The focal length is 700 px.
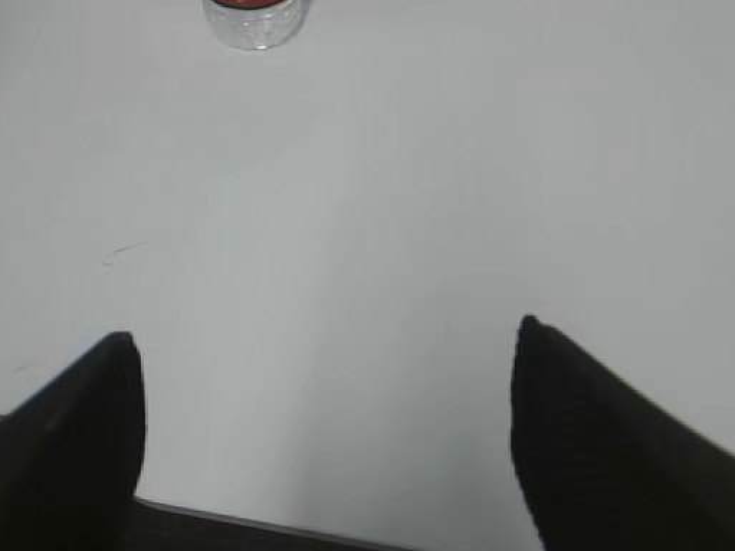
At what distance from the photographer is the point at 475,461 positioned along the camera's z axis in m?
0.330

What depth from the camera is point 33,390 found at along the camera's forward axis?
0.332m

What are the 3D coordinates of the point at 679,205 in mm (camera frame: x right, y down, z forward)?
(177, -41, 410)

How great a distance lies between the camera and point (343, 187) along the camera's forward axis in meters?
0.402

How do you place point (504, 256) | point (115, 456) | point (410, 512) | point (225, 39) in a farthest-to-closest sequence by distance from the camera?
point (225, 39), point (504, 256), point (410, 512), point (115, 456)

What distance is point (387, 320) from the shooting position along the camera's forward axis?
1.188 ft

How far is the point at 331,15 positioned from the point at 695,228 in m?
0.267

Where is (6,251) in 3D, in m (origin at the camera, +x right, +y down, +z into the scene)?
(-0.191, -0.013, 0.367)

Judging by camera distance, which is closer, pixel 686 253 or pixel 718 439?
pixel 718 439

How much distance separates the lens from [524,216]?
1.311 feet

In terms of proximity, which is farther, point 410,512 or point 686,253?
point 686,253

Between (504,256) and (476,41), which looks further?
(476,41)

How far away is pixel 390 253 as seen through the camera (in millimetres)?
382

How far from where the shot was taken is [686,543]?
0.230ft

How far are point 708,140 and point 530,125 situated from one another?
10.7 centimetres

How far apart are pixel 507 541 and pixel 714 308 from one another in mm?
166

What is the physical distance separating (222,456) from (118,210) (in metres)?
0.151

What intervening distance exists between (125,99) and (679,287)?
1.102 ft

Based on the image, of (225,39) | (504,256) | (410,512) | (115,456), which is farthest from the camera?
(225,39)

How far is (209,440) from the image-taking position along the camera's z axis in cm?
32.6

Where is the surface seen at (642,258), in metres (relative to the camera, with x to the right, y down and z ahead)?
(0.148, -0.010, 0.391)

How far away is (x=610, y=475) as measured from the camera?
3.45 inches

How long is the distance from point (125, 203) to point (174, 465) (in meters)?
0.150
